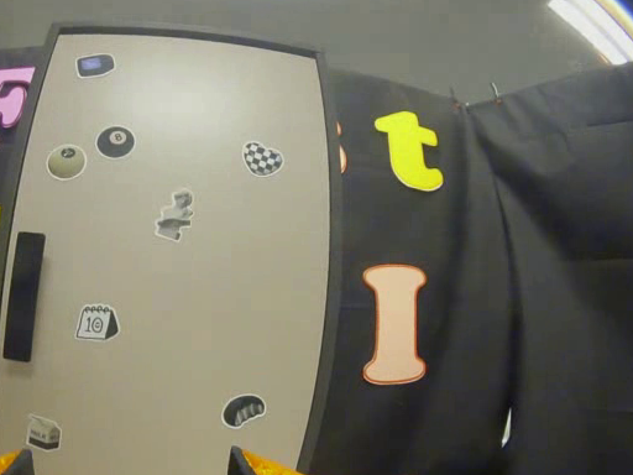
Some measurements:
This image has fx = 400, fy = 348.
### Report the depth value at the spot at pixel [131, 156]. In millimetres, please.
It's about 404 millimetres away.

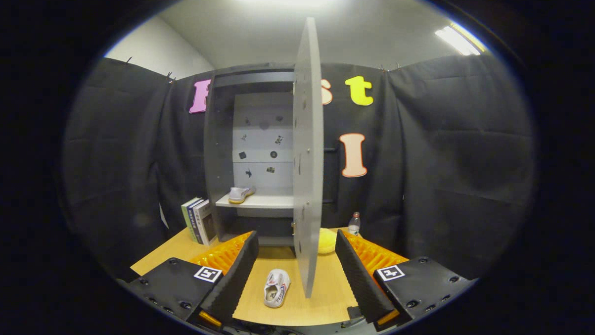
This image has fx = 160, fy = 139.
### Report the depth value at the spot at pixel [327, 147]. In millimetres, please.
It's about 1000 millimetres away.

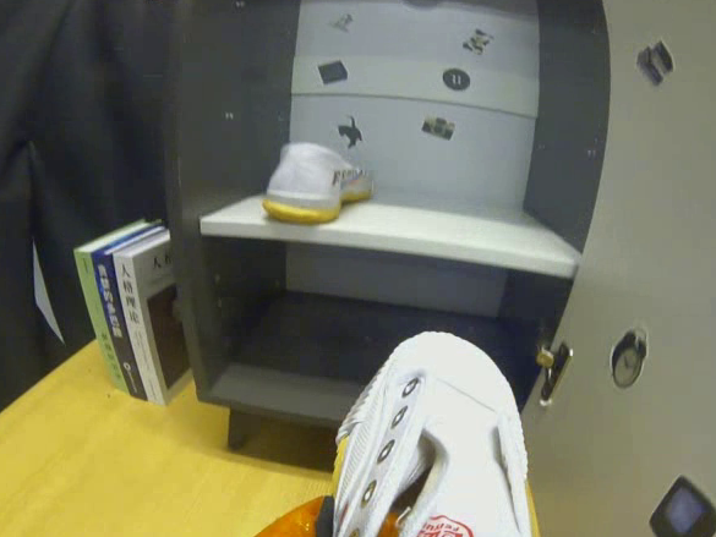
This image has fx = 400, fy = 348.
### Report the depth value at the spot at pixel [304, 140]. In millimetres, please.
It's about 571 millimetres away.

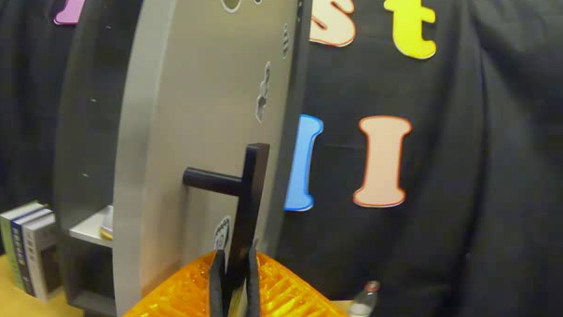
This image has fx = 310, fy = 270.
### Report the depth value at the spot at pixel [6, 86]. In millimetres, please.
It's about 715 millimetres away.

